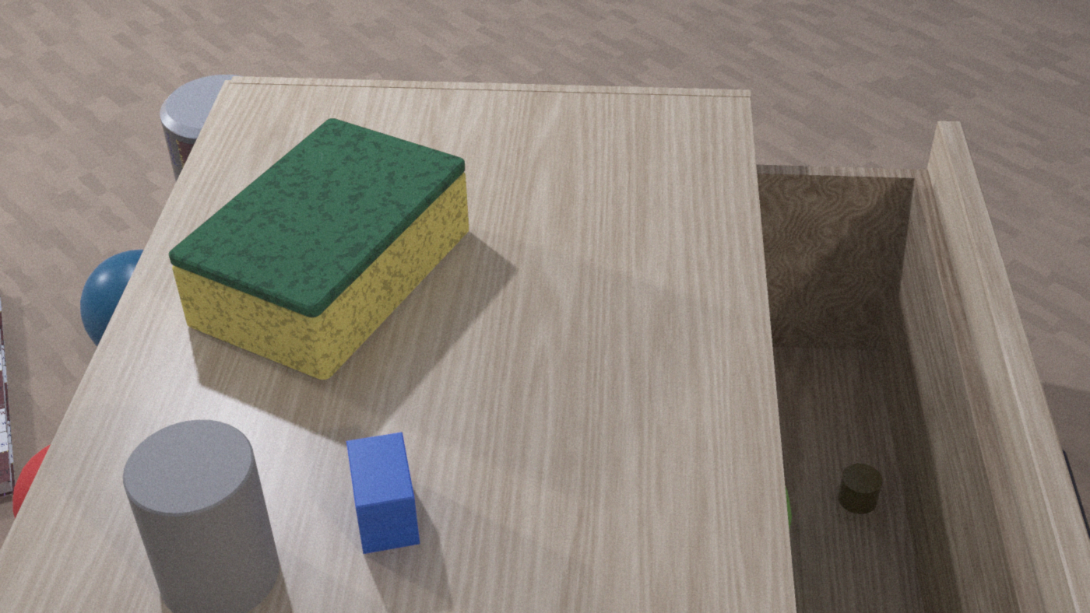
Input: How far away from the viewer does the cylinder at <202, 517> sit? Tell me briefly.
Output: Depth: 0.397 m.
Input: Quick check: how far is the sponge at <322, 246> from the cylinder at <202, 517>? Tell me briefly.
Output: Around 0.150 m.
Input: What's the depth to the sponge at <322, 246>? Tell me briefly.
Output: Somewhere near 0.517 m.
